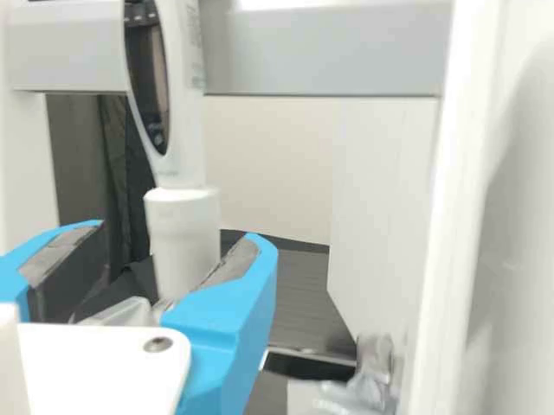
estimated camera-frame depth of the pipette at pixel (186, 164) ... 15.3 cm
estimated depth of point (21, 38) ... 22.8 cm
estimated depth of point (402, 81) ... 17.0 cm
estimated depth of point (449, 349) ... 17.1 cm
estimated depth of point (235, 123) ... 107.6 cm
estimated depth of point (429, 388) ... 17.5 cm
